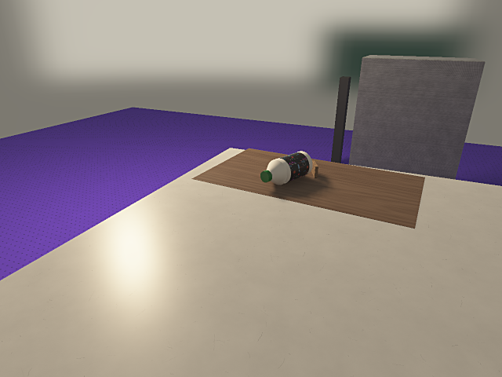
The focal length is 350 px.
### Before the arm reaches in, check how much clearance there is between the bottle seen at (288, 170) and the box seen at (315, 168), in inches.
0.3

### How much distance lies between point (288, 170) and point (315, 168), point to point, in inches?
4.3

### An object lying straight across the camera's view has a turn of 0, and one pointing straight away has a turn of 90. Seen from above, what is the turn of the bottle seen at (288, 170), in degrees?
45

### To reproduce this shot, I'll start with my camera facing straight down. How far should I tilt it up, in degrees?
67

